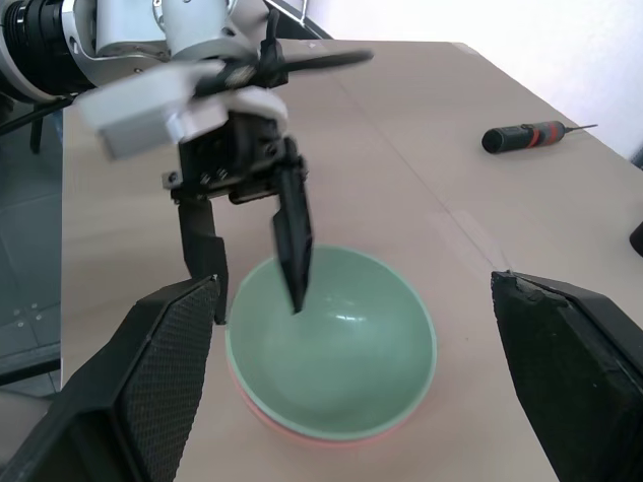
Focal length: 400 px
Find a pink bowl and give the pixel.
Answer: x=344, y=442
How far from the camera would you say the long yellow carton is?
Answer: No long yellow carton in this image.
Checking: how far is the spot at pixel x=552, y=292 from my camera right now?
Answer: 78 mm.
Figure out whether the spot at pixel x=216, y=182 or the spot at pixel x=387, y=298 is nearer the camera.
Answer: The spot at pixel x=216, y=182.
